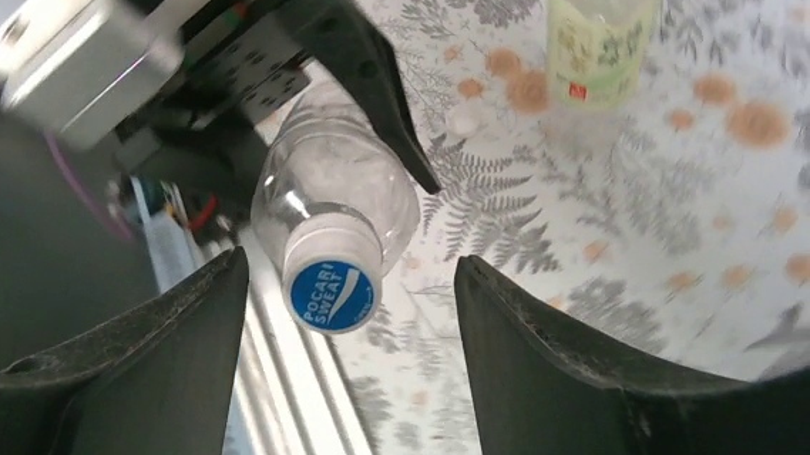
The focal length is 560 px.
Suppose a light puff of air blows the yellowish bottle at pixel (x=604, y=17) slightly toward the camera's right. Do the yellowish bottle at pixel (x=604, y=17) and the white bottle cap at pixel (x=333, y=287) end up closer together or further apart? further apart
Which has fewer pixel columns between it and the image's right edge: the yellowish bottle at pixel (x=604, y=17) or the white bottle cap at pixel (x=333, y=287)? the yellowish bottle
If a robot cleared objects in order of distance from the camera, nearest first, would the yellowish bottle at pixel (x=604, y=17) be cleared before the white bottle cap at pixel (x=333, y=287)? no
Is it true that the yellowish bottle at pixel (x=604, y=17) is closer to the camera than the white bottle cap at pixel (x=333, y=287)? no
